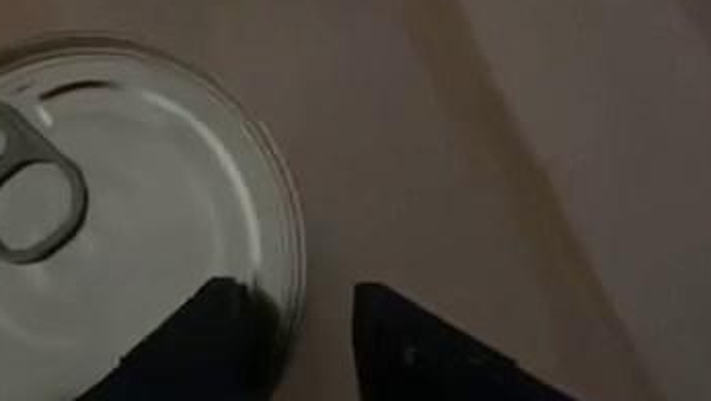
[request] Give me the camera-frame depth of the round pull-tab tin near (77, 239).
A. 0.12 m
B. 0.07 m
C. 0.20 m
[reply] A.
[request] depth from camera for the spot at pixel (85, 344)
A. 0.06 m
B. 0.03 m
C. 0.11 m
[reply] C.
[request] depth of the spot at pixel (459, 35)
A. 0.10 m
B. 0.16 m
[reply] B.
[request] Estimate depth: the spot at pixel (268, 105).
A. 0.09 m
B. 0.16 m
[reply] B.
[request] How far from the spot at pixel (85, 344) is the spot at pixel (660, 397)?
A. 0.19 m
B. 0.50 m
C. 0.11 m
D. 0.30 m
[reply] C.
